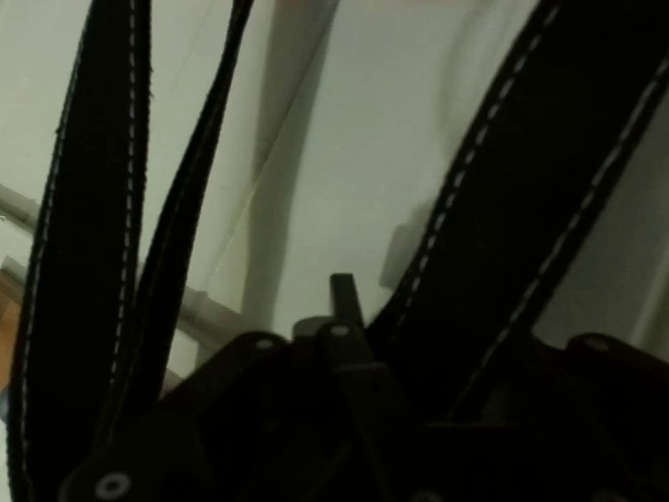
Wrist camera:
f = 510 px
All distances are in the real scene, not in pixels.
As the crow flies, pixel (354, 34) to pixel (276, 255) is eleven centimetres.
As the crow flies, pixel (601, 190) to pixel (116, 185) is thirteen centimetres.
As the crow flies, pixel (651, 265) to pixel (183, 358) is seventeen centimetres.
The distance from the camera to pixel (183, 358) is twenty-one centimetres.
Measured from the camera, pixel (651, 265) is seventeen centimetres away.
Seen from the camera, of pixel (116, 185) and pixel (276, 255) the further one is pixel (276, 255).
